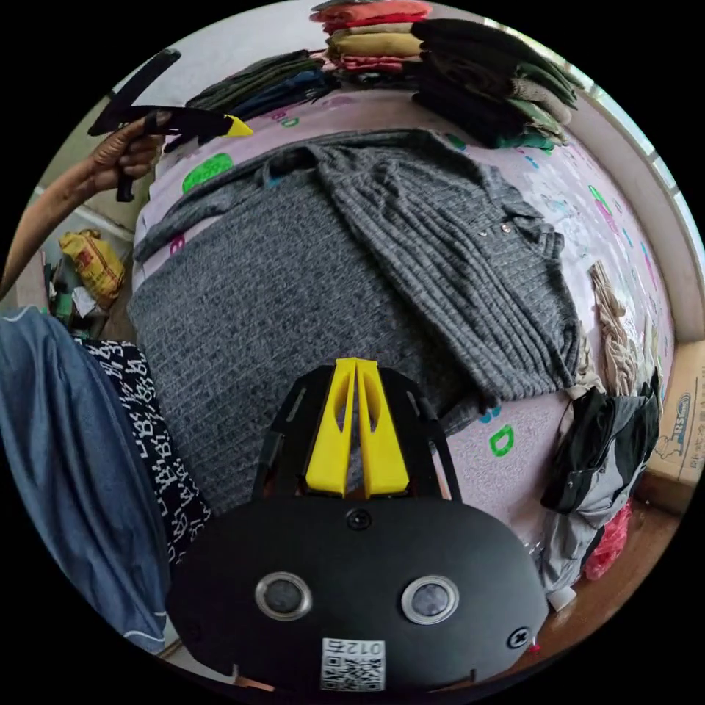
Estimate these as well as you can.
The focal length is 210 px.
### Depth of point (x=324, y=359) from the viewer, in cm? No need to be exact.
About 19 centimetres from the camera.

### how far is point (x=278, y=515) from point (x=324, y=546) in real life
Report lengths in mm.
Around 14 millimetres.

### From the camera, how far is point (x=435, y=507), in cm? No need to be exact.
Close to 5 centimetres.

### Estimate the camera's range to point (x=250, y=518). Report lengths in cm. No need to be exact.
4 centimetres, roughly.

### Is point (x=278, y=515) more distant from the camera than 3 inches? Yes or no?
No

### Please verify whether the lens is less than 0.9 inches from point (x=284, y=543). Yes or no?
No

